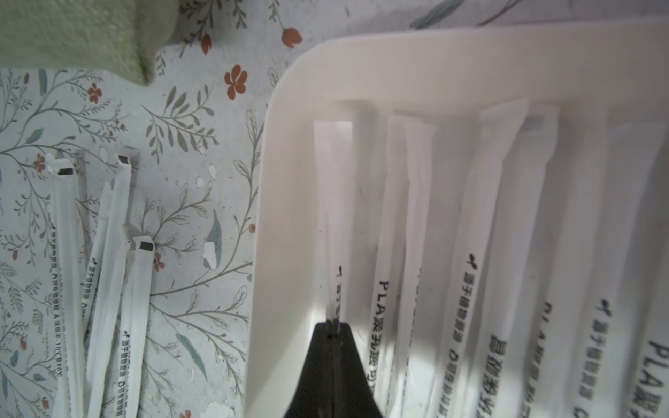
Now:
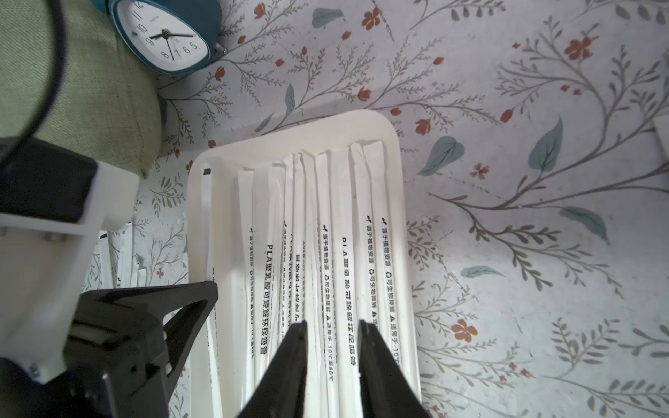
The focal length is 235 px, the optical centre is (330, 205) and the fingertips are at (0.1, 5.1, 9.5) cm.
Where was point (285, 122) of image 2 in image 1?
[514, 15]
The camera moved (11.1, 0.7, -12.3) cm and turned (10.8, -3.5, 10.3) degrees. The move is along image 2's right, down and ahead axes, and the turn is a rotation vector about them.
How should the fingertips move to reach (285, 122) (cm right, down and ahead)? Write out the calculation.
Same point in image 1: (514, 15)
Lens distortion: small
Corrected for the turn = (514, 15) rotated by (-10.8, 3.5, -10.3) degrees = (481, 46)
Shift in x = 481 − 285 = 196 px
Pixels from centre = 481 − 330 = 151 px
Depth = (focal length × move right − pixels from centre × move ahead) ÷ shift = (235 × 11.1 − 151 × (-12.3)) ÷ 196 = (2608.5 − (-1857.3)) ÷ 196 = 4465.8 ÷ 196 = 22.8 cm
Right of the camera ≈ -4.4 cm
Down from the camera ≈ -7.5 cm
From the fingertips = (right, down, depth) − fingertips = (-4.4, -7.5, 22.8) − (0.1, 5.1, 9.5) = (-4.5, -12.6, 13.3) cm
If I closed now, would that point be between the fingertips? no
